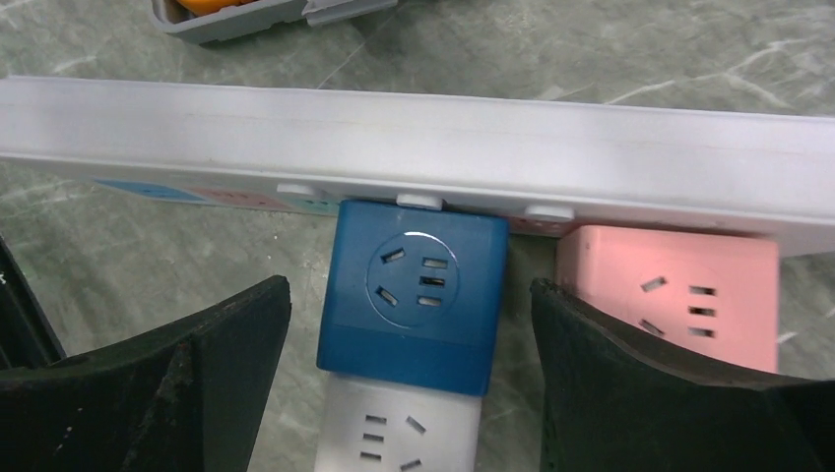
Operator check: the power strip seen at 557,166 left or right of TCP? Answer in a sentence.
To center on the power strip seen at 557,166, the arm must translate right.
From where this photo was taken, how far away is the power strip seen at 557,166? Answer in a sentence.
Relative to the camera, the power strip seen at 557,166 sits at a depth of 12.0 centimeters.
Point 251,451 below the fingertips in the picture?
Yes.
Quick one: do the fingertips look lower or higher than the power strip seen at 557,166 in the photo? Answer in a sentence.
The fingertips are lower in the photo.
